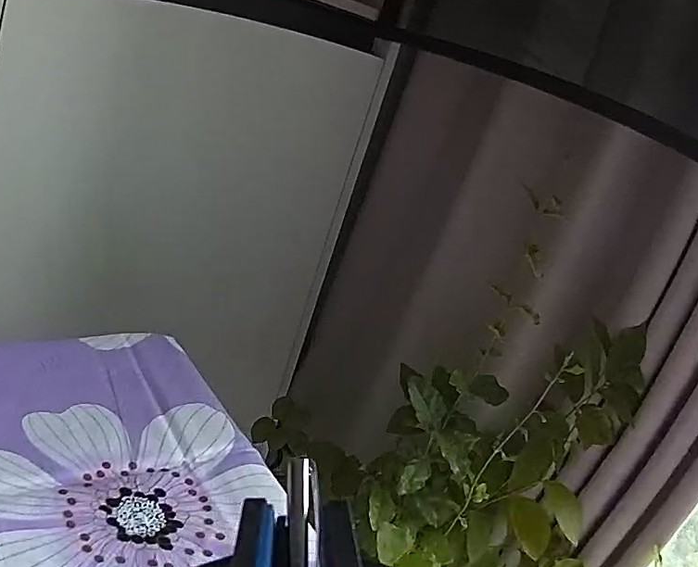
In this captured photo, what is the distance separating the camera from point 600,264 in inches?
25.97

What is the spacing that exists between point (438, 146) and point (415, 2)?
0.722ft

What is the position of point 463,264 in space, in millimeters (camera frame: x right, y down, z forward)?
(161, -29, 795)

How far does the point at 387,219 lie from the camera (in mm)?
903

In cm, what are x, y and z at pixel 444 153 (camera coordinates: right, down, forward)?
(14.1, -19.4, 81.8)

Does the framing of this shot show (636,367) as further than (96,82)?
Yes

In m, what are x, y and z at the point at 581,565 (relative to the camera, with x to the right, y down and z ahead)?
(0.287, 0.323, 0.578)

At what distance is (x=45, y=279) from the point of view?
62.7 centimetres

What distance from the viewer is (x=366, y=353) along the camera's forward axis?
938mm

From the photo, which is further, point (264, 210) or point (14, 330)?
point (264, 210)

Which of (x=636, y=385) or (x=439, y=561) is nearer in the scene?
(x=439, y=561)

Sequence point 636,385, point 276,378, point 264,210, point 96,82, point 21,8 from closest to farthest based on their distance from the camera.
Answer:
point 21,8 → point 96,82 → point 636,385 → point 264,210 → point 276,378

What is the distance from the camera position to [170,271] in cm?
74.4

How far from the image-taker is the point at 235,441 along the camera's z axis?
0.415 meters

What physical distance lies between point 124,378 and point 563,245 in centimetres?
51.8

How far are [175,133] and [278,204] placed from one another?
0.653ft

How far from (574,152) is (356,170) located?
0.335 m

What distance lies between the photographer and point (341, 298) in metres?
0.975

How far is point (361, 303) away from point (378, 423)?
20.1cm

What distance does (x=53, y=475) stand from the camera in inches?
12.63

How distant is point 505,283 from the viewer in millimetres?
744

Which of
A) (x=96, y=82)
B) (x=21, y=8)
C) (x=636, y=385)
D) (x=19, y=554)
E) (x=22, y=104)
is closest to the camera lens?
(x=19, y=554)

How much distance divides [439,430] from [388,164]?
1.578 feet
